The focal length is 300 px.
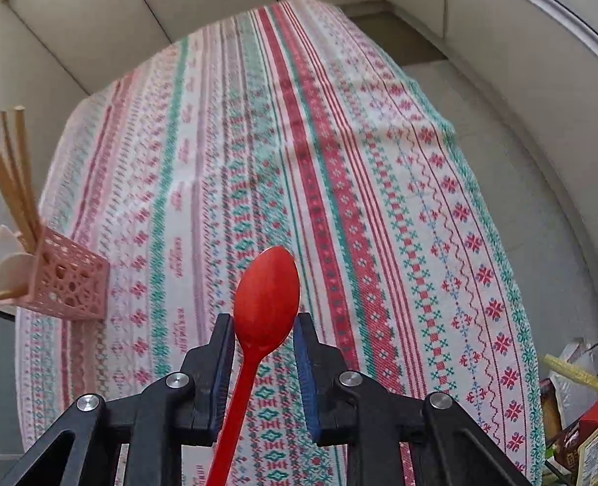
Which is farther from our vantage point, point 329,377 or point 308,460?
point 308,460

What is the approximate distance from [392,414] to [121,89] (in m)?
0.633

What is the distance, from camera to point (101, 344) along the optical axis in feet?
0.823

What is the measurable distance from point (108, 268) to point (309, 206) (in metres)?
0.229

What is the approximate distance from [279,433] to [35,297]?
0.229 meters

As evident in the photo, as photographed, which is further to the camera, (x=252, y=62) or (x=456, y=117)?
(x=456, y=117)

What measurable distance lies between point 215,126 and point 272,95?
8.1 centimetres

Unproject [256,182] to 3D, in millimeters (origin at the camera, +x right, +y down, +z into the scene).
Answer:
(-41, -59, 286)

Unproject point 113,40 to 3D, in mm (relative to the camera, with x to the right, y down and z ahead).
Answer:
(-625, -726, 719)

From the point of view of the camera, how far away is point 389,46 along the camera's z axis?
820 mm

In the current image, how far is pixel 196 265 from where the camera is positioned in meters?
0.266

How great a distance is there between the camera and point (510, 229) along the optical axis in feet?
1.737

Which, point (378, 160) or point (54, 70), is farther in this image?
point (54, 70)

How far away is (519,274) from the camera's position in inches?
19.37

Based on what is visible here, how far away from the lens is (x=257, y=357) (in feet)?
0.367

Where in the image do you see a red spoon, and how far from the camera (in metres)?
(265, 303), 0.118 metres

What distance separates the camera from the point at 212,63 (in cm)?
40.5

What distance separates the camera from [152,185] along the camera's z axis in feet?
1.071
